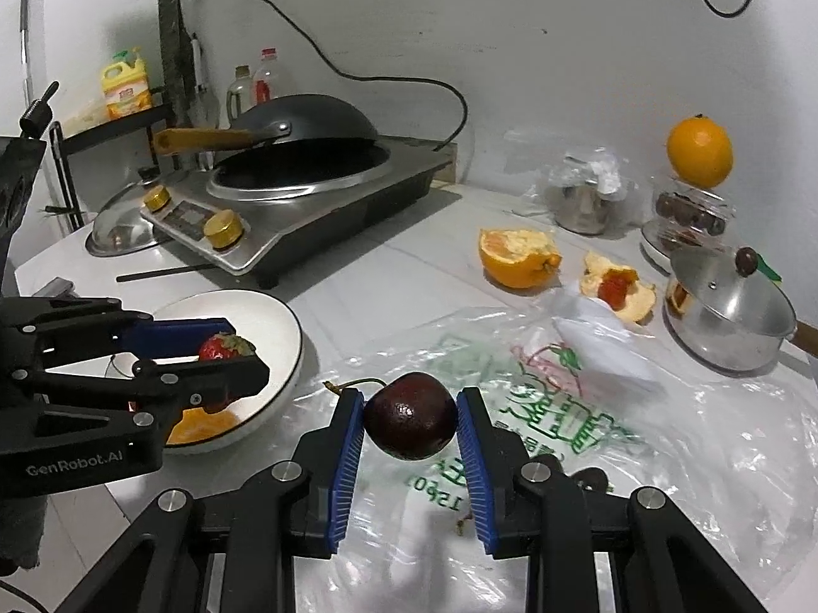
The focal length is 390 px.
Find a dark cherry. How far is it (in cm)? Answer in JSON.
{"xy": [410, 417], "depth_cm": 11.1}
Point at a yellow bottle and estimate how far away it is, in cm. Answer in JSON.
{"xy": [126, 83], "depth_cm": 75.2}
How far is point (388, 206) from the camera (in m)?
0.535
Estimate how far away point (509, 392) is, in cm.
29.4
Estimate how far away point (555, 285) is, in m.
0.424
